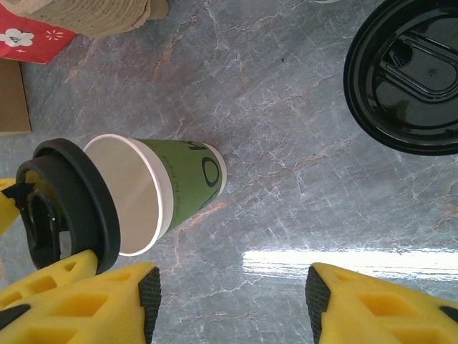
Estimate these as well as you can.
[request] If the gripper moved sideways into the black lid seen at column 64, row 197, which side of the gripper, left or right, would trail behind the contact, as the camera sees it?
[reply] right
[request] Putting the black lid and the cup in a lunchbox without changing their sideways order in the image, on which side does the cup end up: right or left?
[reply] right
[request] With pixel x growing to the right, is the gripper's x-coordinate larger or smaller than the cup's in the camera image?
[reply] larger
